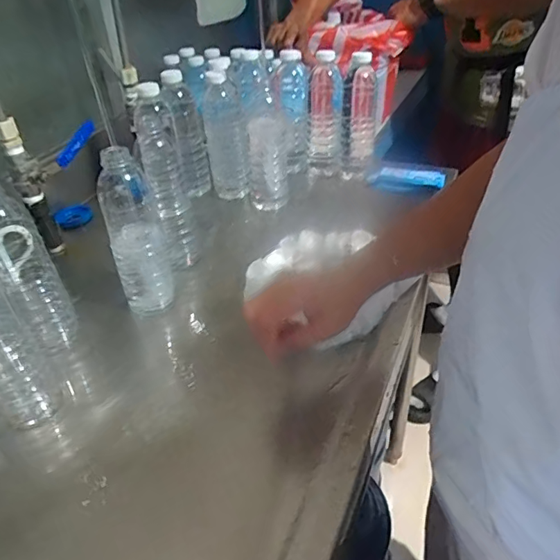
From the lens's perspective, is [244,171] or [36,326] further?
[244,171]

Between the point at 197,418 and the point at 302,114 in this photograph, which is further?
the point at 302,114

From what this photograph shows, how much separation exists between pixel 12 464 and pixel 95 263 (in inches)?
13.23

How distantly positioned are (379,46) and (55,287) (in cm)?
84.2

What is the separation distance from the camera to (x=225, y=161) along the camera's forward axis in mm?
815

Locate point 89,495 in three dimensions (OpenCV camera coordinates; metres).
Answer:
(-0.173, 0.196, 0.440)

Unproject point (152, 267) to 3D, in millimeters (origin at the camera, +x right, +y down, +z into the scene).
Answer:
(-152, -15, 577)

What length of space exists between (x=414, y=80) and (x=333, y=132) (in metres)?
0.72

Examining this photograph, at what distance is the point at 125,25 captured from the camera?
30.07 inches

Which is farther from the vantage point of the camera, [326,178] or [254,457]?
[326,178]

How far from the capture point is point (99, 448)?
1.543 ft

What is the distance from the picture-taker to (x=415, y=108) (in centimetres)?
150.3

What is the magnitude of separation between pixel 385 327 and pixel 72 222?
0.54m

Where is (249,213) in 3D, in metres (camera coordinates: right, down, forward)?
(-0.050, -0.112, 0.809)

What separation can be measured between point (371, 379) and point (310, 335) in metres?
0.12

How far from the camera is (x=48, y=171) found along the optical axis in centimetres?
64.7

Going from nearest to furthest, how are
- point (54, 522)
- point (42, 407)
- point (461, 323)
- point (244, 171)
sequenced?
point (461, 323), point (54, 522), point (42, 407), point (244, 171)

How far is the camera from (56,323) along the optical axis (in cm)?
55.6

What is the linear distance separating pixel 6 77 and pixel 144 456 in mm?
569

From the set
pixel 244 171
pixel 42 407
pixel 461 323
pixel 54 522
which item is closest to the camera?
pixel 461 323

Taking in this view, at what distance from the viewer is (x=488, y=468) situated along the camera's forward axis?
11.32 inches

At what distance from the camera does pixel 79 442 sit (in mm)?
474

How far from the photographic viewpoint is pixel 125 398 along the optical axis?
51.7 centimetres
